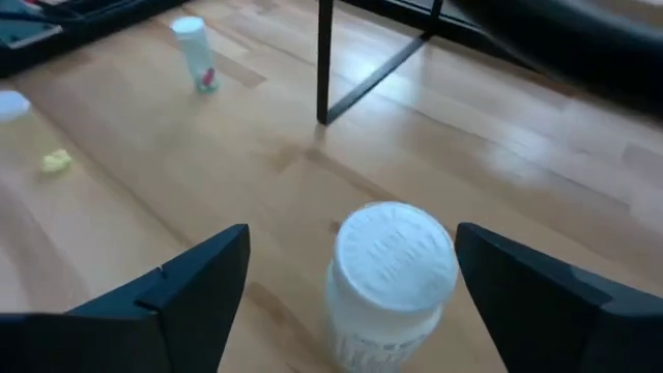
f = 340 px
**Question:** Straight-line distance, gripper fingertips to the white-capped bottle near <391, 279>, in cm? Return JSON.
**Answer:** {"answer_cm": 1.6}

